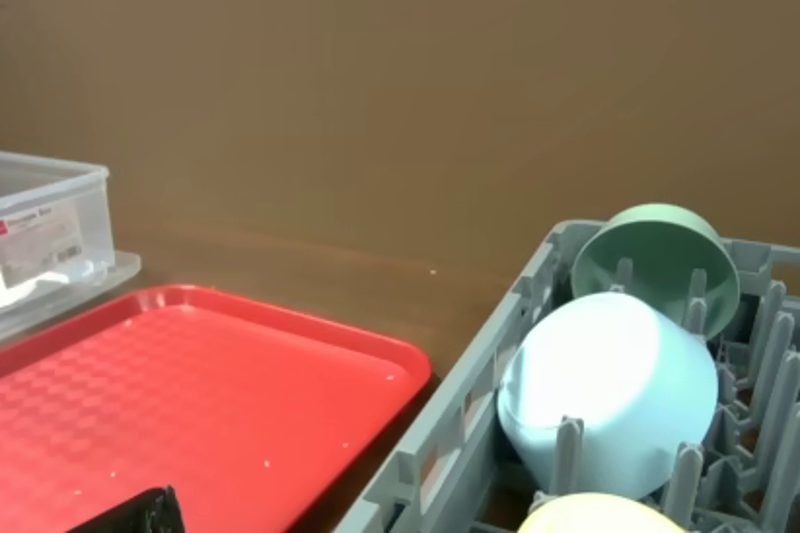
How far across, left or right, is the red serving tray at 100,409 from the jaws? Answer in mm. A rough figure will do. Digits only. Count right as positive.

-261

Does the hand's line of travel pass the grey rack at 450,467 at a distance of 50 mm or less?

No

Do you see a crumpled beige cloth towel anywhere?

No

